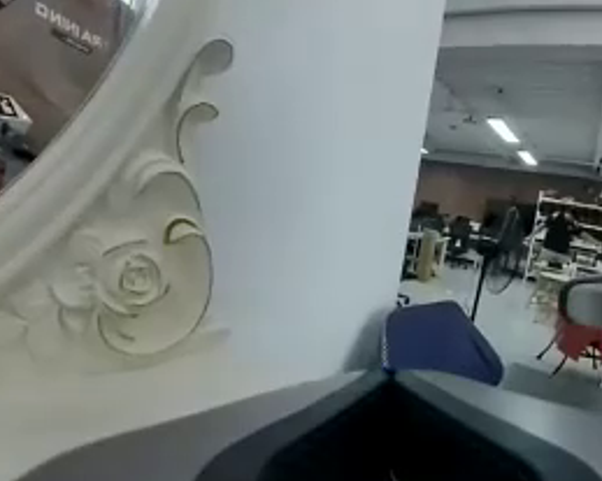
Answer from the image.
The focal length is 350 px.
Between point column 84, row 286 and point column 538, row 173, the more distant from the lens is point column 538, row 173.
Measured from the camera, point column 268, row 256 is 0.479 m away.
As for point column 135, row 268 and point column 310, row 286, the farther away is point column 310, row 286.
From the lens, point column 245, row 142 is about 0.406 m away.
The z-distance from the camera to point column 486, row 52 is 2.256 m.
